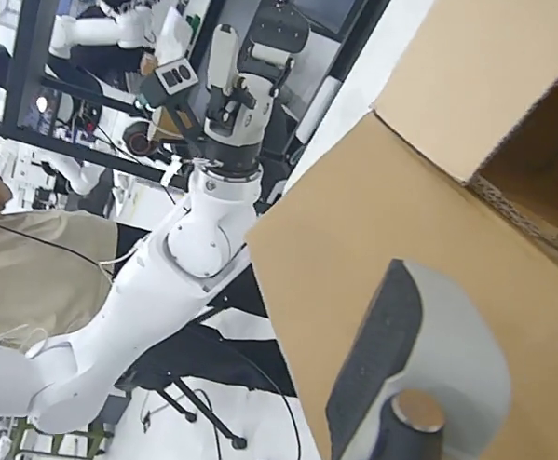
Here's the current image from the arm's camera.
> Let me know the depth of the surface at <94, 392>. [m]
0.568 m
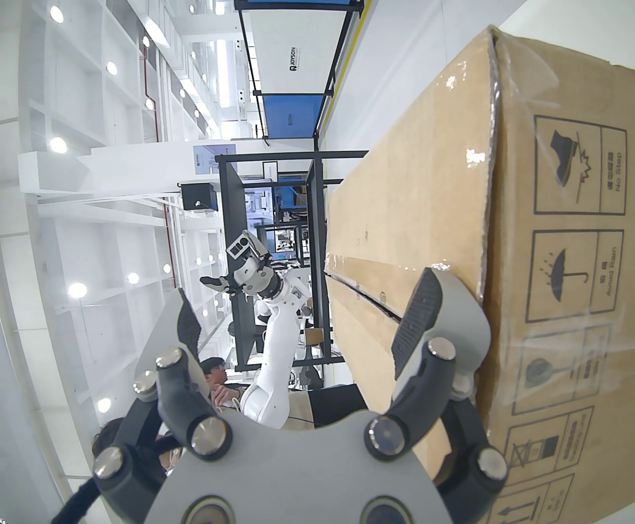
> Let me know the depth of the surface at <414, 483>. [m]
0.048 m
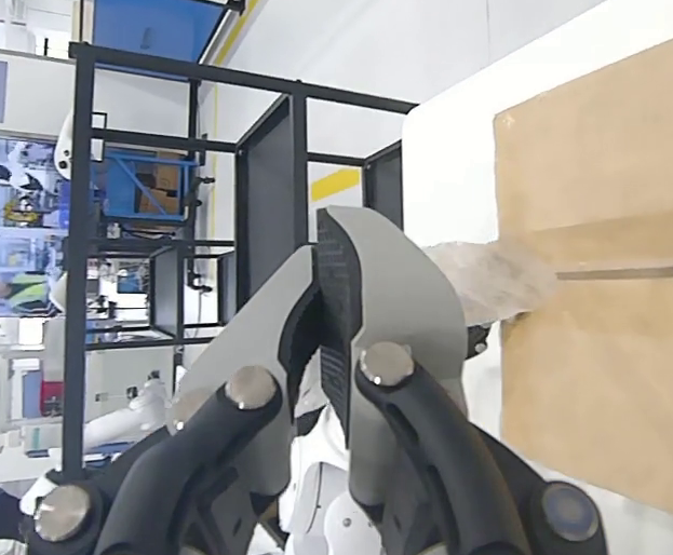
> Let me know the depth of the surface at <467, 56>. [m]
1.587 m
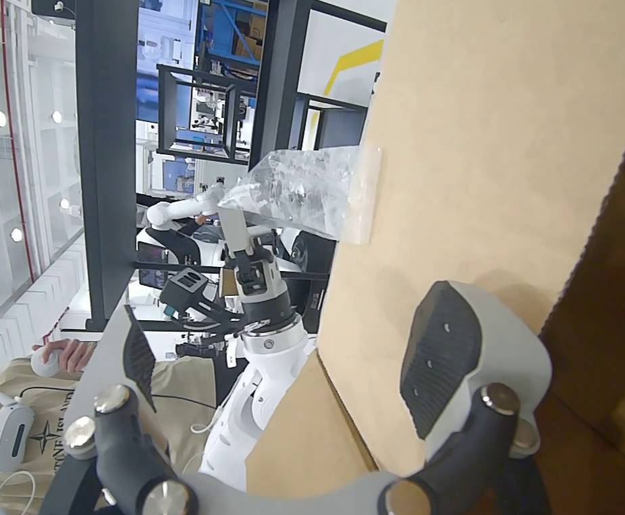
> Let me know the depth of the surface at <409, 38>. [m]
0.136 m
